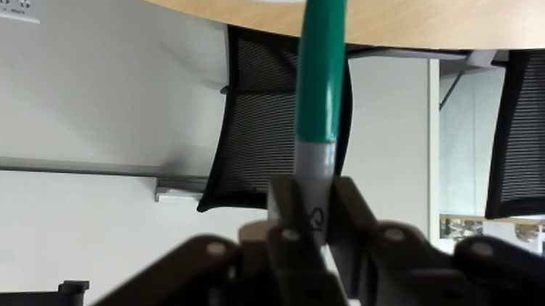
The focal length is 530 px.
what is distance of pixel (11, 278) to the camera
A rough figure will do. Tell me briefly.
I'd say 1.2 meters.
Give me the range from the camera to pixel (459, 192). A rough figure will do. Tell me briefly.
Maybe 4.1 meters.
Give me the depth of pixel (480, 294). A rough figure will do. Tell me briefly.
Its depth is about 0.1 meters.
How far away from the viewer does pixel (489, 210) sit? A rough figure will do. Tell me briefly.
I'd say 1.2 meters.
